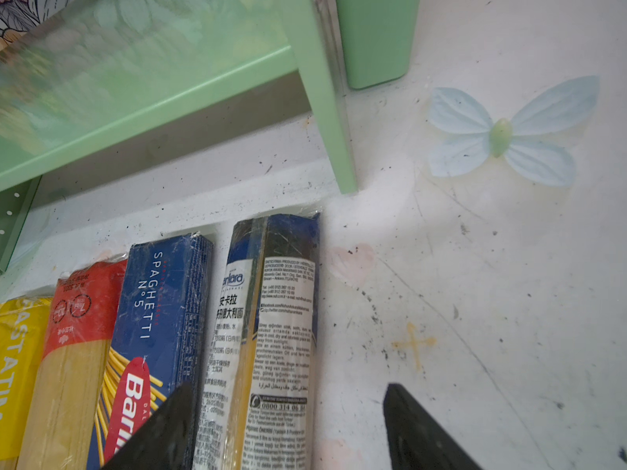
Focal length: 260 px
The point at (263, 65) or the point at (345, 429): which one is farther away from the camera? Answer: The point at (345, 429)
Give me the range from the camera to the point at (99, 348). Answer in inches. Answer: 8.3 inches
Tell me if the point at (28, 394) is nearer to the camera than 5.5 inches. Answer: No
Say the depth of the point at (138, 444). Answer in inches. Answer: 2.3 inches
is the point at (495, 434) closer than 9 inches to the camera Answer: Yes
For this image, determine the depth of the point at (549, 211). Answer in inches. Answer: 7.0 inches
